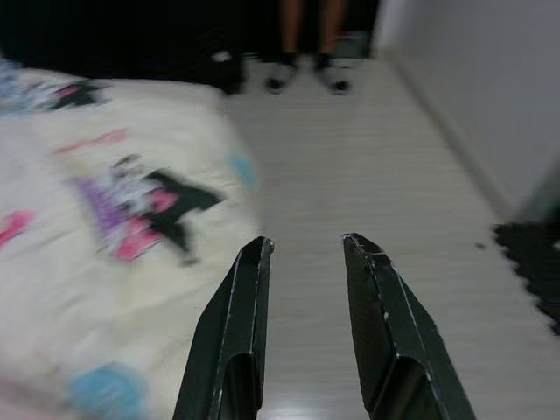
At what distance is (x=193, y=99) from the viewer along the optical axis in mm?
817

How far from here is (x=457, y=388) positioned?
0.062 meters

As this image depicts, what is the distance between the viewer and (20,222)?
0.464 metres

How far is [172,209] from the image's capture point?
508mm

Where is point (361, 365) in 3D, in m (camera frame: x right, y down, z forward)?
(0.019, 0.039, 0.087)

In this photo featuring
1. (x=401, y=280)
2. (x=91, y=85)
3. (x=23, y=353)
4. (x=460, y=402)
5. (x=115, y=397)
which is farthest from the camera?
(x=91, y=85)

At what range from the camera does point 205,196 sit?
0.544 meters

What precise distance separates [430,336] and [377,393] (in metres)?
0.017

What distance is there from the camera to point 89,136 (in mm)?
630

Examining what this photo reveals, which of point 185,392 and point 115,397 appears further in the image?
point 115,397

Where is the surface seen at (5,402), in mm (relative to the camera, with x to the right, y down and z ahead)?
(-261, 182, 329)

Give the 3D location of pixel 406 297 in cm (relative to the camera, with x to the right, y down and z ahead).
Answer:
(2.8, 2.0, 8.0)

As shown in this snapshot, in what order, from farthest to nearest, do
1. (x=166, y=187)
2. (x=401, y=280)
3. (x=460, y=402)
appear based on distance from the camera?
1. (x=166, y=187)
2. (x=401, y=280)
3. (x=460, y=402)

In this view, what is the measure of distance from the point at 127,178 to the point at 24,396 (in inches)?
12.05

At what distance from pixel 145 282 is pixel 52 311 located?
0.313 feet

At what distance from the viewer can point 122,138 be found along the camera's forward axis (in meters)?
0.630

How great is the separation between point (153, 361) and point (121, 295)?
98mm

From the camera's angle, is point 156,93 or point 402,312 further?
point 156,93

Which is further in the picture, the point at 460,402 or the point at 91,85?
the point at 91,85

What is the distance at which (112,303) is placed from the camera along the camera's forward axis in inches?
15.00

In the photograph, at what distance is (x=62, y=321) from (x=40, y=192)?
22.8 centimetres

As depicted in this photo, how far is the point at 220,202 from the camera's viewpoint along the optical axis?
0.545m

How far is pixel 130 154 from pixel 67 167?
0.095 metres
